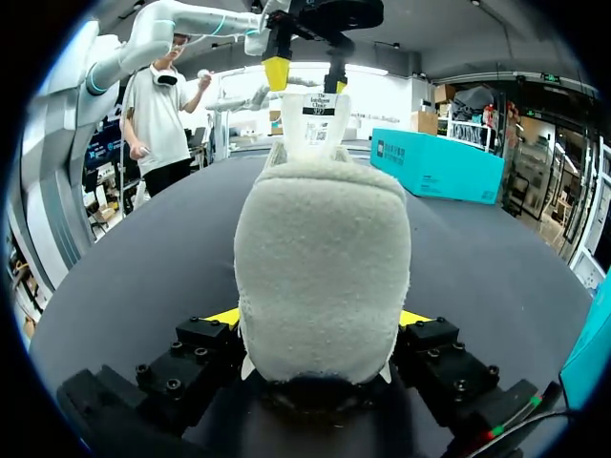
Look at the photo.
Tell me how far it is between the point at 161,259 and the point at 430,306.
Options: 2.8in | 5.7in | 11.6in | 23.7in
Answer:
11.6in
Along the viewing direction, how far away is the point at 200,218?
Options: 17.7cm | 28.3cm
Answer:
28.3cm
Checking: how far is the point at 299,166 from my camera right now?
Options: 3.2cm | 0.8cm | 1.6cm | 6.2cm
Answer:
6.2cm
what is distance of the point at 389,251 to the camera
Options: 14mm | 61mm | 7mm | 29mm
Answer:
61mm
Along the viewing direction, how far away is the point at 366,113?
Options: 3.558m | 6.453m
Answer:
3.558m
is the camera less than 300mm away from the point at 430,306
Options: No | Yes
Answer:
Yes
